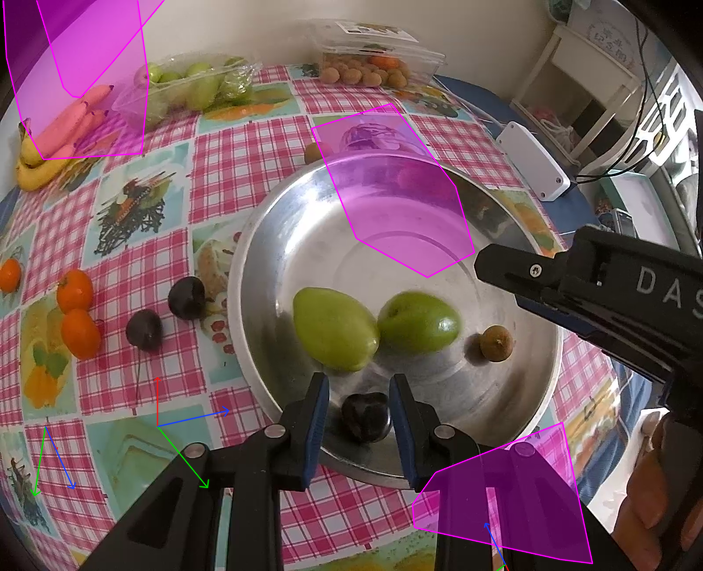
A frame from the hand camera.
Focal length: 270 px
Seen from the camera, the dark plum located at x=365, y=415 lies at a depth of 13.4 centimeters.
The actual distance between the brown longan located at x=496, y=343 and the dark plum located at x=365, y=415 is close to 10.2 centimeters.
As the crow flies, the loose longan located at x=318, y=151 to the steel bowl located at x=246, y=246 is 11.2 centimeters.
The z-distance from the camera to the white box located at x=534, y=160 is 25.6 centimeters.
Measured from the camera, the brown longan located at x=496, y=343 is 16.8 centimeters away.
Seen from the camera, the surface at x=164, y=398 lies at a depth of 13.5 centimeters.
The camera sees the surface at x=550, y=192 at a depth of 25.4 centimeters.
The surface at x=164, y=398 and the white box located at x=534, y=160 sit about 45.2 centimeters from each other.
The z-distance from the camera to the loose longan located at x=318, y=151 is 19.5 centimeters.
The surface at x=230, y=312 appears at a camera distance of 12.9 centimeters.
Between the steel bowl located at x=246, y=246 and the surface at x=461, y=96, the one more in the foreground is the steel bowl located at x=246, y=246.
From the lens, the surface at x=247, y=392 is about 14.8 centimeters away.
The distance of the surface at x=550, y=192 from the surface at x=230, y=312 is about 36.8 centimeters.
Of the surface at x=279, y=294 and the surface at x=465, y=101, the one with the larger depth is the surface at x=465, y=101.
